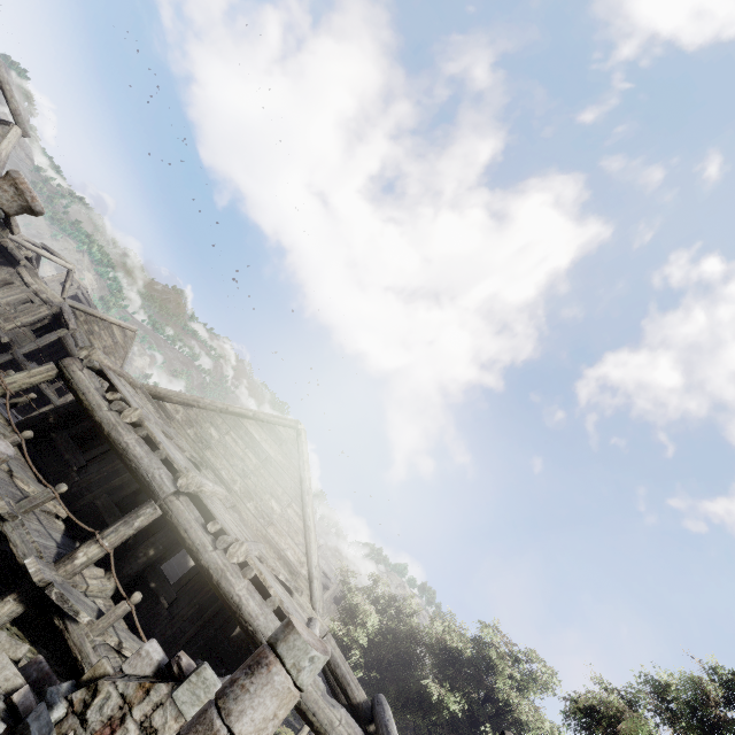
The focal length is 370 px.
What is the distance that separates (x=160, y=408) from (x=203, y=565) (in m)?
5.90

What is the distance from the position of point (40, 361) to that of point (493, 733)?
98.5 feet

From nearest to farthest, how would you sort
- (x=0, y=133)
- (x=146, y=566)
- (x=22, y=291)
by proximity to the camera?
1. (x=146, y=566)
2. (x=0, y=133)
3. (x=22, y=291)

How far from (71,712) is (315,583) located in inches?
233

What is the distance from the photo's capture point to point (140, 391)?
37.0ft

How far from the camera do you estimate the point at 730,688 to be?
7629 mm

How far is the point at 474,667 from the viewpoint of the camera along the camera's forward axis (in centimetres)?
1731

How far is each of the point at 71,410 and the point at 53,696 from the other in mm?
7877

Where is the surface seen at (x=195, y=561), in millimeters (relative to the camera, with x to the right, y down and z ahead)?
(-3508, 3953, 7508)

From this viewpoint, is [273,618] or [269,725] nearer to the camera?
[269,725]

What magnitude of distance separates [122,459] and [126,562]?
246cm

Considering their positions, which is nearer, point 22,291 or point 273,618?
point 273,618

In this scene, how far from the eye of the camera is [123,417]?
865cm

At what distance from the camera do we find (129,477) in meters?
9.88

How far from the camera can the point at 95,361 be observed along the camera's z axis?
9.43 meters

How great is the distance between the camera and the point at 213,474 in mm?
10445

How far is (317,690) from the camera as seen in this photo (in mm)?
6734

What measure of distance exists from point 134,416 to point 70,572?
328 cm

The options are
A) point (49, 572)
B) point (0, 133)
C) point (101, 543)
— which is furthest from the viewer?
point (0, 133)

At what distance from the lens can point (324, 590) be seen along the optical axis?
94.6ft

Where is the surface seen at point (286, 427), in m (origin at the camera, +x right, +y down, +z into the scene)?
(-2.64, 1.97, 12.00)

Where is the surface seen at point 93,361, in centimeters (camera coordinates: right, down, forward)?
(-688, -16, 923)

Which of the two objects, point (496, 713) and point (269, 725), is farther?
point (496, 713)
